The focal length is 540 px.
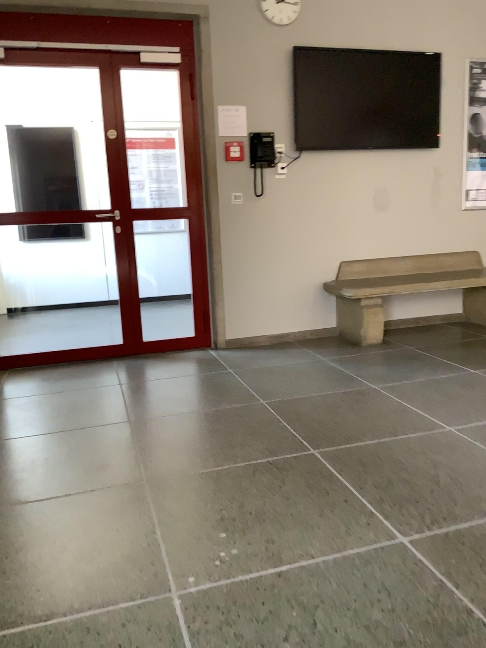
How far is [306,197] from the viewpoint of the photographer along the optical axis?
4.27m

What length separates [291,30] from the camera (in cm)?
402

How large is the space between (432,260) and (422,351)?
3.70ft

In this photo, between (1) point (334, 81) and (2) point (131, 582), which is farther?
(1) point (334, 81)

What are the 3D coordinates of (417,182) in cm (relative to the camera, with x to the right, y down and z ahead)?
(147, -113, 452)

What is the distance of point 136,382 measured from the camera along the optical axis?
134 inches

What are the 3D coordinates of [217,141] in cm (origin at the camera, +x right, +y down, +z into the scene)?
(-18, -130, 400)

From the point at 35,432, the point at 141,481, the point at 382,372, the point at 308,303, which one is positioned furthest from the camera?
the point at 308,303

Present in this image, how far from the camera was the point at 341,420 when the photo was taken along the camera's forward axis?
265cm

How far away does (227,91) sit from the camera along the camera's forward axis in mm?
3967

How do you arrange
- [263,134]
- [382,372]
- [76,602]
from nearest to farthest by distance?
[76,602]
[382,372]
[263,134]

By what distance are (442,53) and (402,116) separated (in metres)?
0.58

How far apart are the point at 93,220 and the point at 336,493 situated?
2806 millimetres

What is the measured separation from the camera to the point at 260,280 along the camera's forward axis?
14.0ft

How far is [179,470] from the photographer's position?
86.0 inches

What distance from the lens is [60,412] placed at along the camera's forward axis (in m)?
2.92

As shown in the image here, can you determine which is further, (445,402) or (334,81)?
(334,81)

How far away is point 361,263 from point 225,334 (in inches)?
50.8

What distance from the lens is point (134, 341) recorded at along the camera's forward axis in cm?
406

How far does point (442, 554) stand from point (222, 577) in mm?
652

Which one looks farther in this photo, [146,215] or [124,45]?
[146,215]

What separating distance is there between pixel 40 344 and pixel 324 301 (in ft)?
7.54

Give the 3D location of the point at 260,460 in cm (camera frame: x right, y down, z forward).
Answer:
(8, 60, 224)
